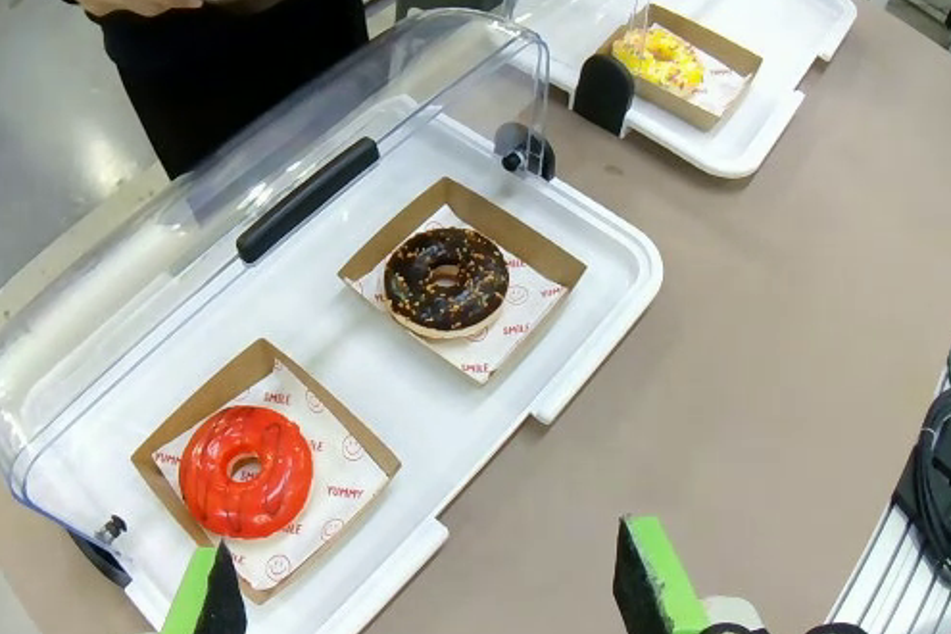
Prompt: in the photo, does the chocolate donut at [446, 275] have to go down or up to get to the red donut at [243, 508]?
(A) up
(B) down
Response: (B) down

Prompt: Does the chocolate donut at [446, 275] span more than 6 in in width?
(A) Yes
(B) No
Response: (B) No

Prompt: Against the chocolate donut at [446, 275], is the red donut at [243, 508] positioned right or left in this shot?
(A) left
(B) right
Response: (A) left

